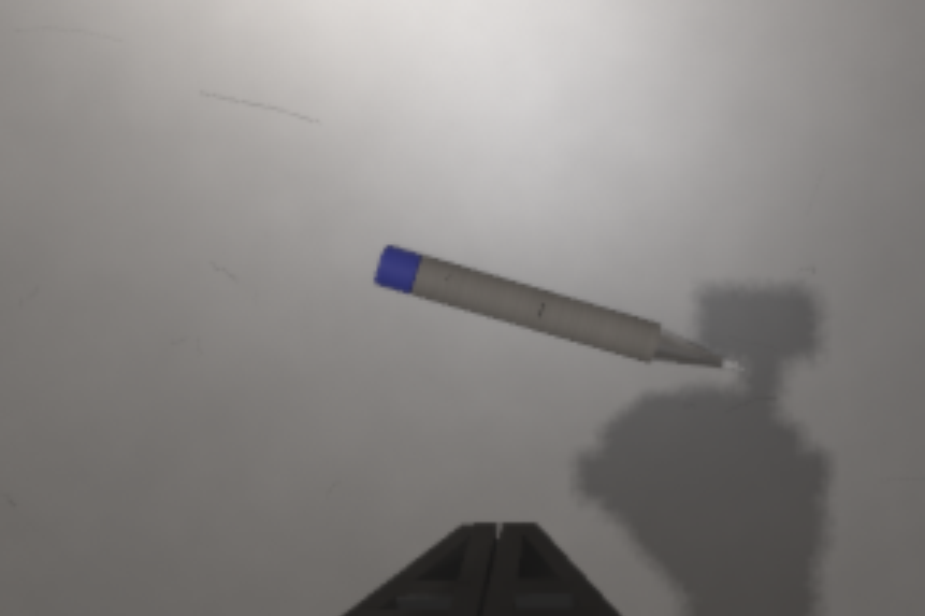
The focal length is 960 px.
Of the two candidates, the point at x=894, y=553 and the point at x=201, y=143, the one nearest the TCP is the point at x=201, y=143.
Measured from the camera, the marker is 35.5 cm away.
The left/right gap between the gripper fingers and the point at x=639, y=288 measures 3.6 cm to the right.
